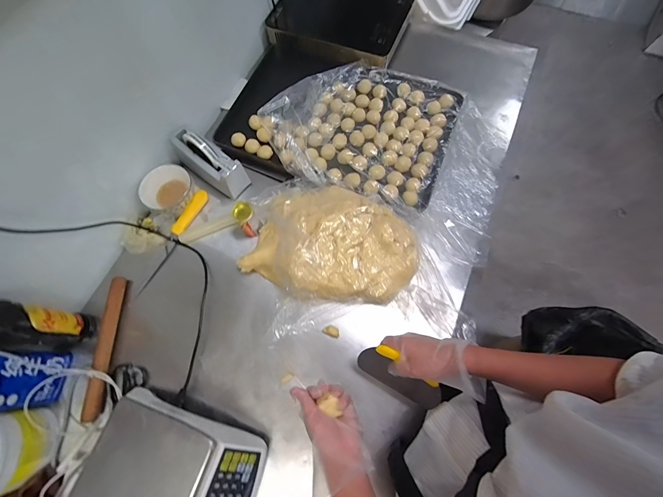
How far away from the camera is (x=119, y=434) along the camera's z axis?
1.727ft

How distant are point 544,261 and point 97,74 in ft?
6.25

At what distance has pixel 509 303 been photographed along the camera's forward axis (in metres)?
1.51

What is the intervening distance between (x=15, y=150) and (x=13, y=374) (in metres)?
0.42

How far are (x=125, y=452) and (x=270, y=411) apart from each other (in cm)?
25.5

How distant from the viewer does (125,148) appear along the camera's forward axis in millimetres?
743

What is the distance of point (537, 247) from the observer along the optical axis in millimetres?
1582

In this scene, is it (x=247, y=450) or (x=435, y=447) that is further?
(x=247, y=450)

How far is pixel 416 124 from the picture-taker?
847mm

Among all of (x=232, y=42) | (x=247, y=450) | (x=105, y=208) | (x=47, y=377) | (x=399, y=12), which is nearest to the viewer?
(x=247, y=450)

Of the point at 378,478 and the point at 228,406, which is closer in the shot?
the point at 378,478

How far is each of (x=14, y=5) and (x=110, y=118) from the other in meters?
0.22

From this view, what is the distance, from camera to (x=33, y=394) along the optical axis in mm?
606

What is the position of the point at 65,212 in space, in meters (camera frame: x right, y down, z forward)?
(-0.574, -0.077, 0.649)

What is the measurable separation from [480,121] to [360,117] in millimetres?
347

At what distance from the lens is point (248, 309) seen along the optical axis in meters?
0.71

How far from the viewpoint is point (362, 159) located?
79.5cm

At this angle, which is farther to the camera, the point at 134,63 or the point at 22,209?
the point at 134,63

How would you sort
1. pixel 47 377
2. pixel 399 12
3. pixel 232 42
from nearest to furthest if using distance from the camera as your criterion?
pixel 47 377 < pixel 232 42 < pixel 399 12

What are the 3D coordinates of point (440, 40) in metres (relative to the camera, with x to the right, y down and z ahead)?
(0.400, -0.760, 1.100)

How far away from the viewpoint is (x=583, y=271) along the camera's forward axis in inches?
65.92

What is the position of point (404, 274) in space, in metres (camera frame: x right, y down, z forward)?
(0.164, 0.058, 0.672)

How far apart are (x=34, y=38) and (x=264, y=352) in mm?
741
